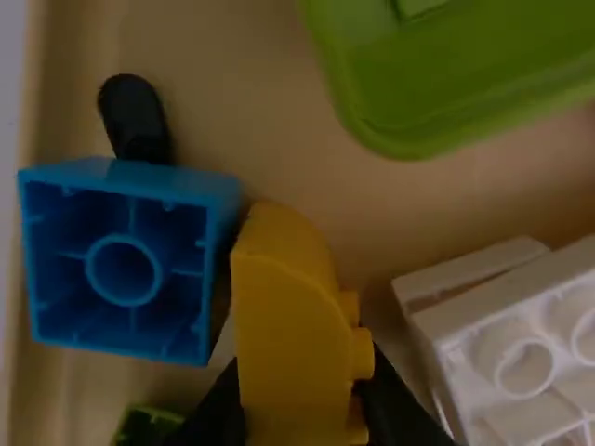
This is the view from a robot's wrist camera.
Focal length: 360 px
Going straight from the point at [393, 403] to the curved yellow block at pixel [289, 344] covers 2.1 cm.
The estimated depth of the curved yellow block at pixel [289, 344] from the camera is 6.0 cm.
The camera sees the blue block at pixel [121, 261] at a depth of 6.9 cm.
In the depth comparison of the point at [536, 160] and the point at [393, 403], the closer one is the point at [393, 403].
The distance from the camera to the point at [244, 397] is 6.5 cm.
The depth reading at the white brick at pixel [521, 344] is 6.8 cm.
